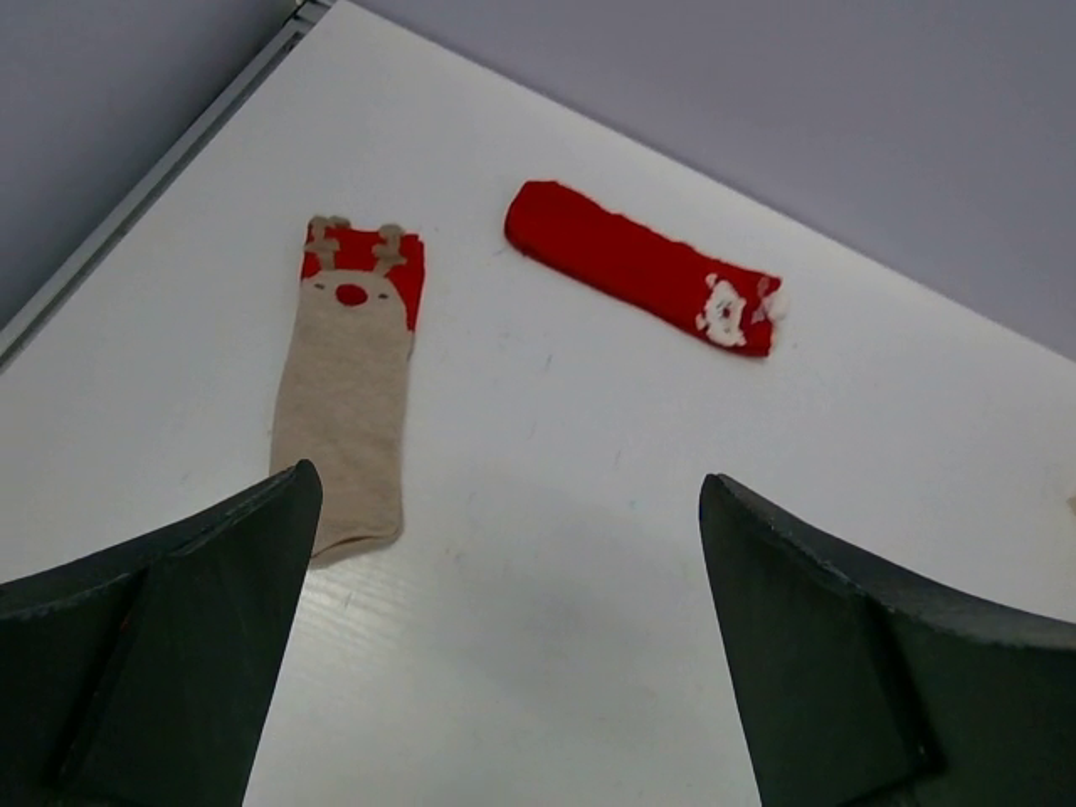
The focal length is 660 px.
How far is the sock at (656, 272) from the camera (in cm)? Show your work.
Actual size ≈ 23.5 cm
Edges: (510, 210), (776, 324)
Size in pixels = √((776 − 510)² + (324 − 210)²) = 289 px
Distance = focal length × actual size / size in pixels = 660 × 23.5 / 289 = 53.7 cm
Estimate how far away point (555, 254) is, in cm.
51.9
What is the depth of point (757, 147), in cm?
58.6
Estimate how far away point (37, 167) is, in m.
0.406
